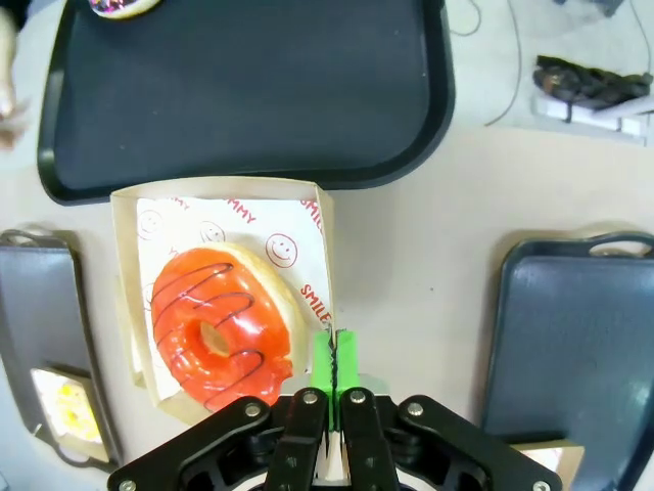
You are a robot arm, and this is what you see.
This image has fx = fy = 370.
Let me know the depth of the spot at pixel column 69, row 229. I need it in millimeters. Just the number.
410

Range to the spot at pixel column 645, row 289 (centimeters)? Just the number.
30.0

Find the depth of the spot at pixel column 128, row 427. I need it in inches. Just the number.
17.7

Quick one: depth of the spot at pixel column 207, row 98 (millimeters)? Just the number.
351

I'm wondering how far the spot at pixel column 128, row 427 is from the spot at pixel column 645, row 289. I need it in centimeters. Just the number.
69.5

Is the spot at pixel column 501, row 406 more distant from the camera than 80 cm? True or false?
False

